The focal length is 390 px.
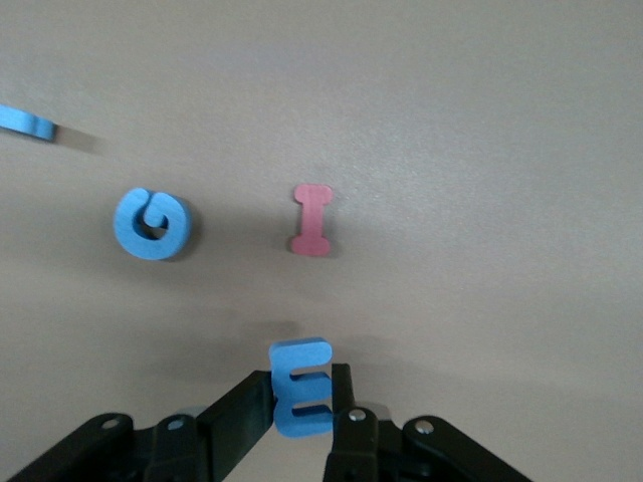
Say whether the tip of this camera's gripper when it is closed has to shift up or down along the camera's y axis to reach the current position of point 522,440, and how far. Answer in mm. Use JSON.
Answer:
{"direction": "down", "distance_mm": 42}

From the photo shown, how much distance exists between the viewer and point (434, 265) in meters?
0.186

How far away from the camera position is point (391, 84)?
17.6 centimetres

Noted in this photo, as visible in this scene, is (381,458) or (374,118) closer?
(381,458)

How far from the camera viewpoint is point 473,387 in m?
0.193

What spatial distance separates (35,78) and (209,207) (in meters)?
0.092

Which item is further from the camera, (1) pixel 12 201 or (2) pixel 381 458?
(1) pixel 12 201

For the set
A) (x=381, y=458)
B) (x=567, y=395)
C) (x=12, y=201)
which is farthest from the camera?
(x=567, y=395)

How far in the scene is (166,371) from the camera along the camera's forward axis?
7.25 inches

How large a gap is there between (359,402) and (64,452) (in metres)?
0.127

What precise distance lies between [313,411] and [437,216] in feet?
0.336

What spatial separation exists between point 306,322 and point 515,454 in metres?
0.128

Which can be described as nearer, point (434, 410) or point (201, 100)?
point (201, 100)

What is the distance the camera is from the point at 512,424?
196 millimetres

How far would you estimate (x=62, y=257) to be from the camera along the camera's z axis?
0.176 meters

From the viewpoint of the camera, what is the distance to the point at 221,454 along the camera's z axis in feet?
0.303

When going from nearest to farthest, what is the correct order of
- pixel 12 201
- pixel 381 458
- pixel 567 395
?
pixel 381 458, pixel 12 201, pixel 567 395

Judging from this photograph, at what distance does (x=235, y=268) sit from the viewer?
0.595ft

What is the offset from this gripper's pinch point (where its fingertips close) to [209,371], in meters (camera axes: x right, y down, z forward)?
(-0.044, 0.002, 0.021)

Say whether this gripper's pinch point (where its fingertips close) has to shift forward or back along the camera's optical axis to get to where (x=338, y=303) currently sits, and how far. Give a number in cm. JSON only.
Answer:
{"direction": "forward", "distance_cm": 2.2}

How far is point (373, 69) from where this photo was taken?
0.575ft

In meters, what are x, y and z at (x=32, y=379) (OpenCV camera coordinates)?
(-0.137, 0.064, 0.181)

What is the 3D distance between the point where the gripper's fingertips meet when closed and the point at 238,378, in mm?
38

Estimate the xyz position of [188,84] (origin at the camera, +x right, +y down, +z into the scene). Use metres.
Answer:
(-0.060, -0.070, 0.172)

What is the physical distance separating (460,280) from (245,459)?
122 mm

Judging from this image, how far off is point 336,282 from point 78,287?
0.119 meters

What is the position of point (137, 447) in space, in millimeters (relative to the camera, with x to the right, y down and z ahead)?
(-50, 55, 103)
